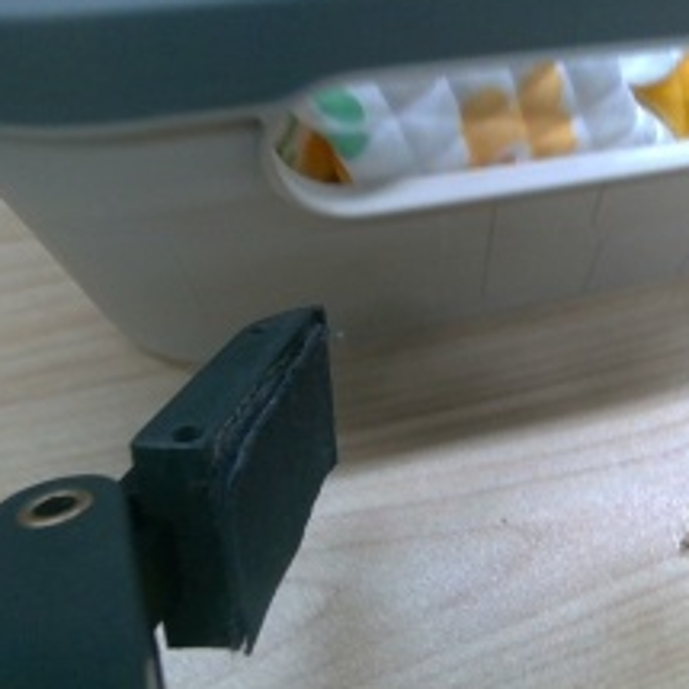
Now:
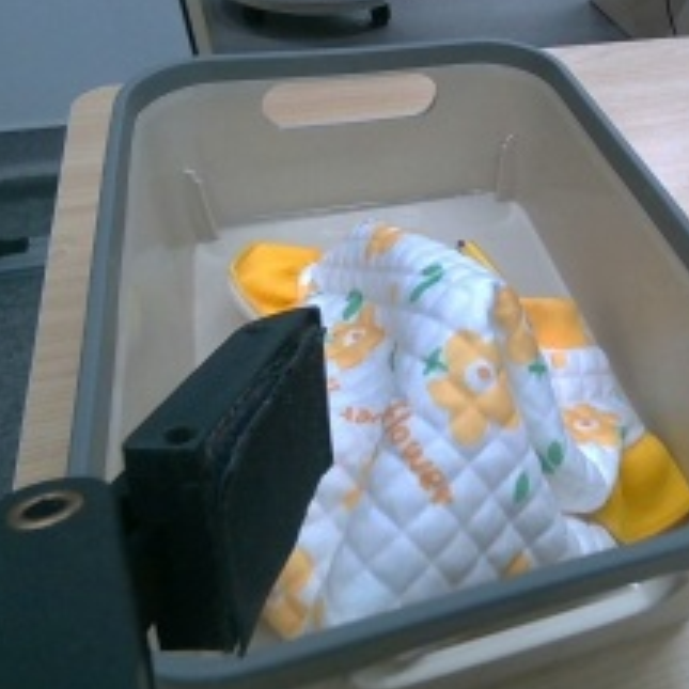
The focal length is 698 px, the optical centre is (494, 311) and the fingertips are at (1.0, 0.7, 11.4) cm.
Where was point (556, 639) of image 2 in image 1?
[598, 179]
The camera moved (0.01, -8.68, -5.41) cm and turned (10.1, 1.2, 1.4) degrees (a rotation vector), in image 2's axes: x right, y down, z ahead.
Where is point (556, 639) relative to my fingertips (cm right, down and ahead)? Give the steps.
In image 1: (598, 179)
Lens distortion: small
Without the rotation = (598, 179) rotated by (-10.1, -1.2, -1.4) degrees = (580, 302)
Disparity in y = 302 - 639 = -337 px
Pixels from centre = 302 - 311 = -9 px
Depth = (focal length · move down - pixels from centre · move ahead) / disparity = (698 · (-8.68) - (-9) · (-5.41)) / (-337) = (-6058.64 - 48.69) / (-337) = -6107.33 / (-337) = 18.1 cm
Right of the camera = (x - centre x) · depth / focal length = (556 - 494) · 18.1 / 698 = 1.6 cm
Down from the camera = (y - centre y) · depth / focal length = (639 - 311) · 18.1 / 698 = 8.5 cm
Offset = (right, down, depth) - fingertips = (1.6, 8.5, 18.1) - (1.0, 0.7, 11.4) = (0.6, 7.8, 6.7) cm
Between the fingers? no
